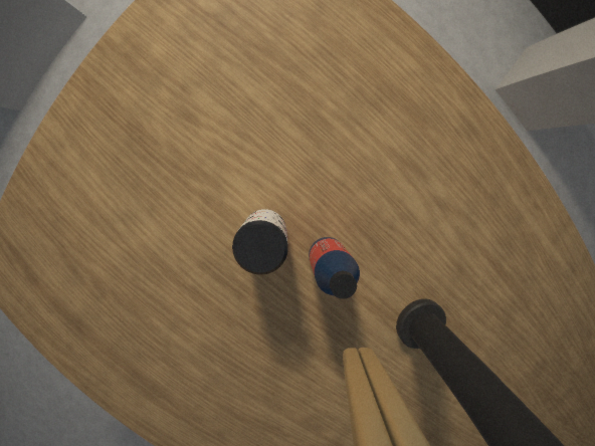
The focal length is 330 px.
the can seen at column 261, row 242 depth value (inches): 15.1
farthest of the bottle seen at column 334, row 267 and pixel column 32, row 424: pixel column 32, row 424
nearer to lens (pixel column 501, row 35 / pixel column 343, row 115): pixel column 343, row 115
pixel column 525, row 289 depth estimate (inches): 21.5
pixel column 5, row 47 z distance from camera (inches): 32.1
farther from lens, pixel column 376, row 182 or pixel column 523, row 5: pixel column 523, row 5
